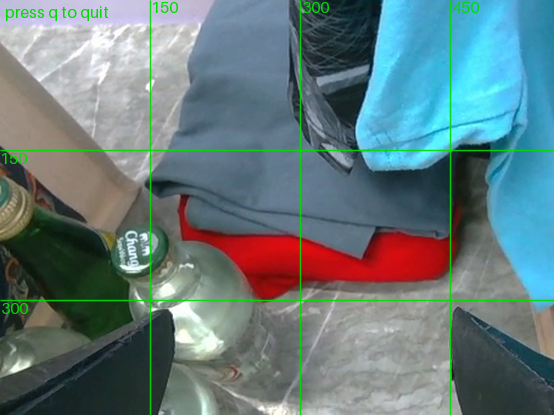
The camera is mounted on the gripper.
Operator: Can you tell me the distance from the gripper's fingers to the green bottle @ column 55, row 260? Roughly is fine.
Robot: 7 inches away.
